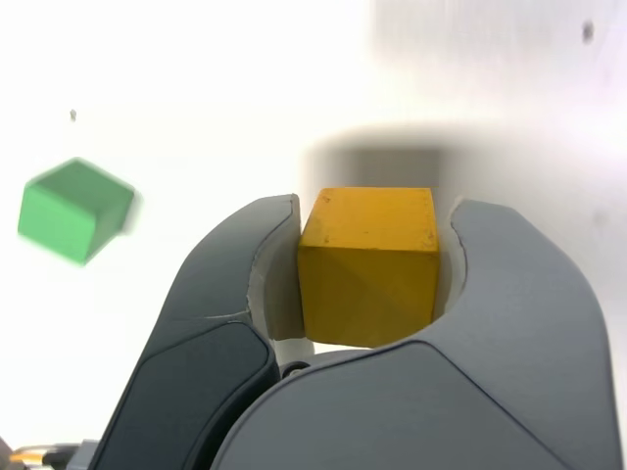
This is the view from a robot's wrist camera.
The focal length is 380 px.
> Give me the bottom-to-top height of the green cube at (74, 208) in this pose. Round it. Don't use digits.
four centimetres
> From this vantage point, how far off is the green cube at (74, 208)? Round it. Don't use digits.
twenty centimetres
